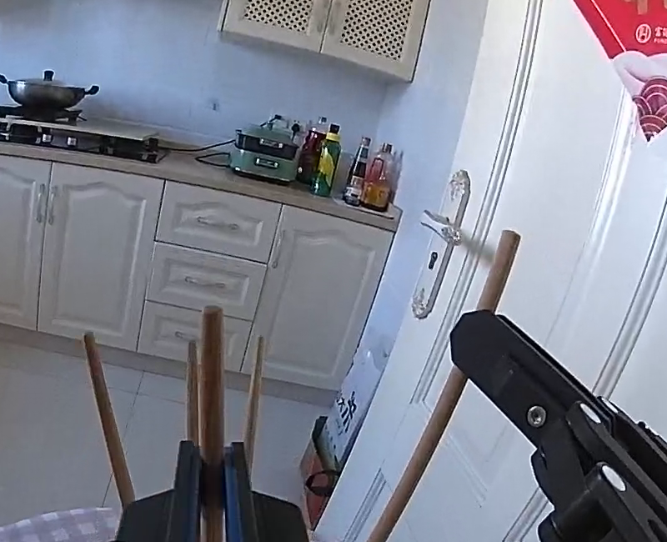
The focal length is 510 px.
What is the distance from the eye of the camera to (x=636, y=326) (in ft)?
1.559

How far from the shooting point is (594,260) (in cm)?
54.3

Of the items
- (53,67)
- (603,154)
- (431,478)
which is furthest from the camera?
(53,67)

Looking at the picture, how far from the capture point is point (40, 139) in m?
1.643

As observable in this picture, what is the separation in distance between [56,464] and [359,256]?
1223mm

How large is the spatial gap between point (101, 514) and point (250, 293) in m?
1.481

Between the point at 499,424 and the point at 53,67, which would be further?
the point at 53,67

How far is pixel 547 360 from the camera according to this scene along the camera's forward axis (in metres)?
0.131

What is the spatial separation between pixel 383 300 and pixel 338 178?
51.6 cm

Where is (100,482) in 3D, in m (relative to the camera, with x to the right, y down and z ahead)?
(-0.627, 0.583, 1.228)

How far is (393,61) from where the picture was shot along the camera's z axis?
1.923 metres

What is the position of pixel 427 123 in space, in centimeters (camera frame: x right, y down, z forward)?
(34.9, -52.1, 177.4)

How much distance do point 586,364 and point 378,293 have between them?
137.4 cm

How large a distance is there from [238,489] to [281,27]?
1.971m

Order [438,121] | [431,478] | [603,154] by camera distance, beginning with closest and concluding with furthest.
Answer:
[603,154], [431,478], [438,121]

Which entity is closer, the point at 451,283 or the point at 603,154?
the point at 603,154

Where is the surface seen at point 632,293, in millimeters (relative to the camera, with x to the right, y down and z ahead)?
(321, 13, 480)

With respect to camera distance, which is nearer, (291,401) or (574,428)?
(574,428)

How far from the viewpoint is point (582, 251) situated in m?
0.564

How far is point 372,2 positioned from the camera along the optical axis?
6.023 ft

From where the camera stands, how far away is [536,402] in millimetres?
122

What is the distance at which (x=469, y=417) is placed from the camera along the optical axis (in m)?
0.706

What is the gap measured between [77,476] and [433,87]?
1.719 m
